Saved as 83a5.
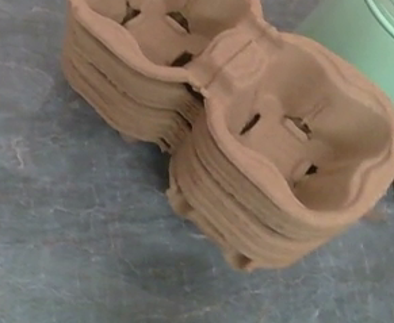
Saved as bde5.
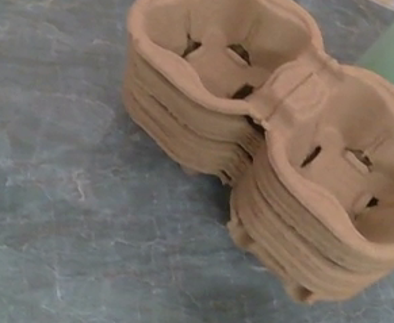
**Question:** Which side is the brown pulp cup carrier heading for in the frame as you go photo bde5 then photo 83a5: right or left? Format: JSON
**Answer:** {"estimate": "left"}

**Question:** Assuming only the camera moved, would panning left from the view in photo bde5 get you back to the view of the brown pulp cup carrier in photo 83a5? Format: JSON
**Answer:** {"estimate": "no"}

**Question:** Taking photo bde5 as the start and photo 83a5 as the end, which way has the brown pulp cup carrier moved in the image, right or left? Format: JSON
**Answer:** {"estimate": "left"}

